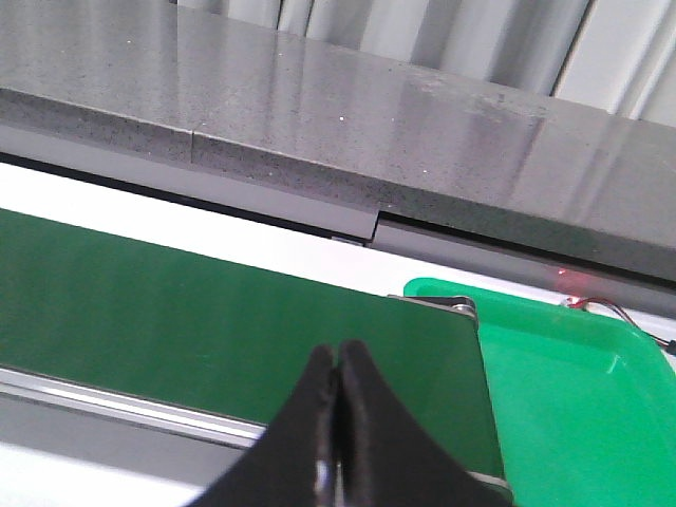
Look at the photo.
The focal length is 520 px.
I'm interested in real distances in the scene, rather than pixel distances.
Prompt: Pixel (138,142) to pixel (193,317), how far?
Response: roughly 29.6 cm

Prompt: If I drew a straight line from pixel (522,336) to pixel (359,29), how long would it be?
Response: roughly 79.0 cm

Prompt: Relative to the camera, is pixel (522,336) farther off than pixel (359,486)?
Response: yes

Prompt: What's the camera depth reading for pixel (138,142)?
Response: roughly 58.4 cm

Prompt: Depth estimate for pixel (193,317), please.
Response: roughly 36.9 cm

Prompt: In this picture, how far from the camera is pixel (359,29)?
Response: roughly 109.4 cm

